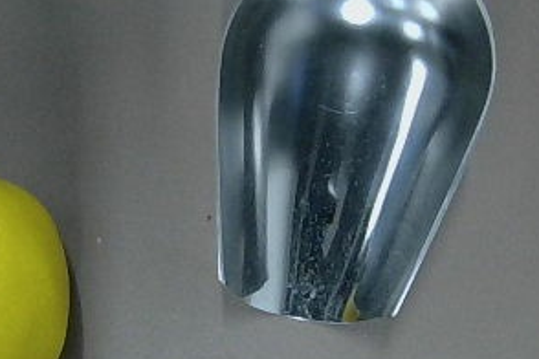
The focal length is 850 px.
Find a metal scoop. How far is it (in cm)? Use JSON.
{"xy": [356, 59], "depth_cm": 30.5}
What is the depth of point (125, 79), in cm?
34.5
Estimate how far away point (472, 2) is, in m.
0.293
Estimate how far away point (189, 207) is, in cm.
34.9
